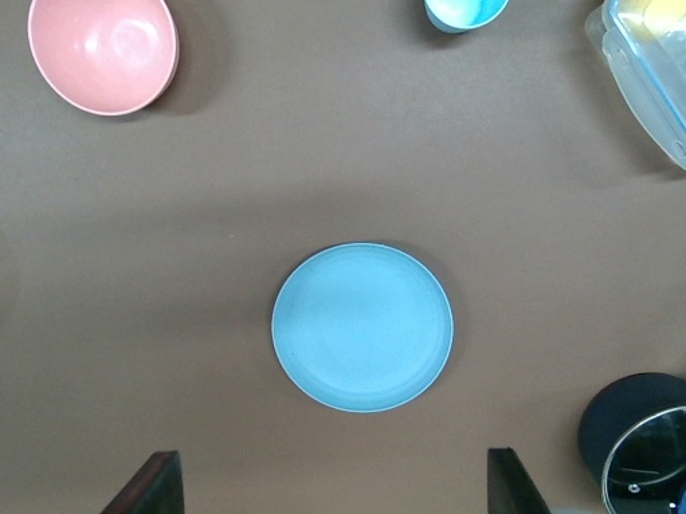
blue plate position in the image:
x=363, y=328
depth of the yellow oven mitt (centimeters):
not in this picture
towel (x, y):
not found
